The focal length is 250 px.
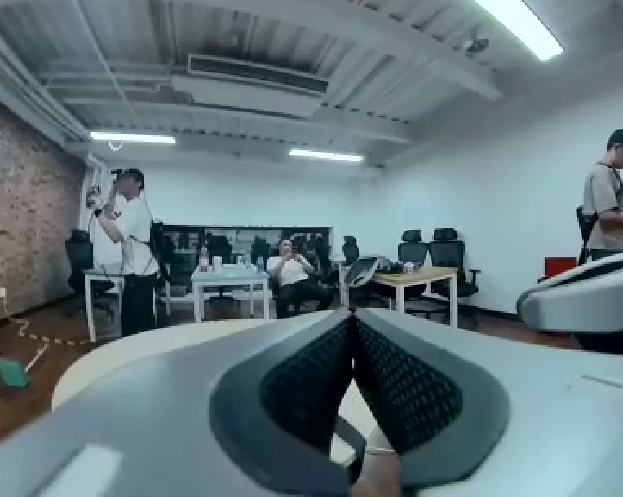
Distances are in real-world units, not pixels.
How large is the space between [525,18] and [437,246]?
2798mm

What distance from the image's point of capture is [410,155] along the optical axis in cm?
378.9

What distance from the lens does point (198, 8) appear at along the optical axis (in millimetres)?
1388

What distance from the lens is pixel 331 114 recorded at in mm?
3137

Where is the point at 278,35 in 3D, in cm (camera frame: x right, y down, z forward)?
(-39.3, -195.5, 175.8)

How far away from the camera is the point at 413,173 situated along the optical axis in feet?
12.419

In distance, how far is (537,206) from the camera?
1.994 metres

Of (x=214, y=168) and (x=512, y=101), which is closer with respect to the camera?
(x=512, y=101)

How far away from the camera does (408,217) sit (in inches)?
159.09

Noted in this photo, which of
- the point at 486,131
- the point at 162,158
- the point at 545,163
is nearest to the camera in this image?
the point at 545,163

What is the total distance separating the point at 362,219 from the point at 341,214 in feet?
1.700

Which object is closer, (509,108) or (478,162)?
(509,108)

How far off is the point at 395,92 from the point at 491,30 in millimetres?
1472

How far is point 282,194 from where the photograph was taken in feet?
15.984

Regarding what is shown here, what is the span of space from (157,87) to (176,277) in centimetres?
337.3

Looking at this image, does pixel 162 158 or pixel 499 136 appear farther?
pixel 162 158

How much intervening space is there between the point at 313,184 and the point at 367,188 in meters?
1.193

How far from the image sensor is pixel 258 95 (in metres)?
2.300

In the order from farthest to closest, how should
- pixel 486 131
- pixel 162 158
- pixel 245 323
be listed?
1. pixel 162 158
2. pixel 486 131
3. pixel 245 323

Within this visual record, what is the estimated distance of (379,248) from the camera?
4902 mm

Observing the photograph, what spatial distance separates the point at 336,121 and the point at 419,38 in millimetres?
1762

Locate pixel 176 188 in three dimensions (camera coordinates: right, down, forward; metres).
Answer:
(-2.501, -1.006, 4.242)

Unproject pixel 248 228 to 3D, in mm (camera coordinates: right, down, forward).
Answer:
(-1216, -355, 4767)
